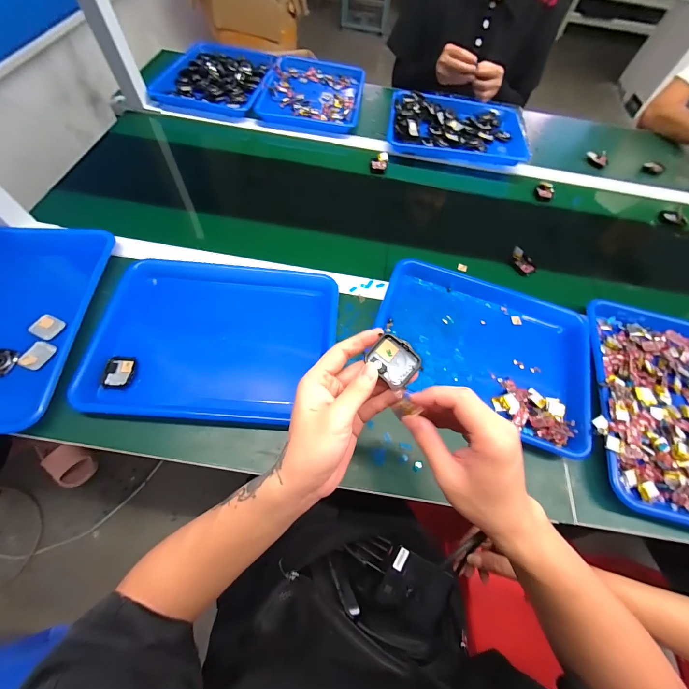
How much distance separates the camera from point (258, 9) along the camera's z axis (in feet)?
4.581

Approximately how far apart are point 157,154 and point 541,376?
3.314 ft

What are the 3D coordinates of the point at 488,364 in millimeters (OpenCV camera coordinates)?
(226, 32, 478)

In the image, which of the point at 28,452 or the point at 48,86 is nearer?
the point at 28,452

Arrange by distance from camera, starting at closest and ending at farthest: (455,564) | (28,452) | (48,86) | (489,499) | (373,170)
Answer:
(489,499), (455,564), (373,170), (28,452), (48,86)

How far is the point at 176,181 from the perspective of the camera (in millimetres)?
872

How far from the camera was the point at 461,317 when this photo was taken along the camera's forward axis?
50.9 centimetres

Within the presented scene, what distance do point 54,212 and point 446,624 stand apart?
952mm

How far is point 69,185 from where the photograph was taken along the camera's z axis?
61.7 cm

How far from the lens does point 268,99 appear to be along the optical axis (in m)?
0.748

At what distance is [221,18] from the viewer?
1.412 meters

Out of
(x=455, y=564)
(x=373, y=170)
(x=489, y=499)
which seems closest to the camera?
(x=489, y=499)

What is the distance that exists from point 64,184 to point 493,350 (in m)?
0.874

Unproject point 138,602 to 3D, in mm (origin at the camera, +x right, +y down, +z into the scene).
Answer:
(-178, 223, 262)

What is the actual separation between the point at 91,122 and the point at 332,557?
5.775 feet

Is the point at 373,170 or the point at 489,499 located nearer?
the point at 489,499

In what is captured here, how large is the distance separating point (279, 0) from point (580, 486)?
83.16 inches

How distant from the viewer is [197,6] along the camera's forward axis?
1406 millimetres

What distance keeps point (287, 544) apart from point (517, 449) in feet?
1.135

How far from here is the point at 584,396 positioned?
0.441 m

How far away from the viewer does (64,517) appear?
95.0 cm

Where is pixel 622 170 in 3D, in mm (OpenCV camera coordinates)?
(932, -583, 1019)
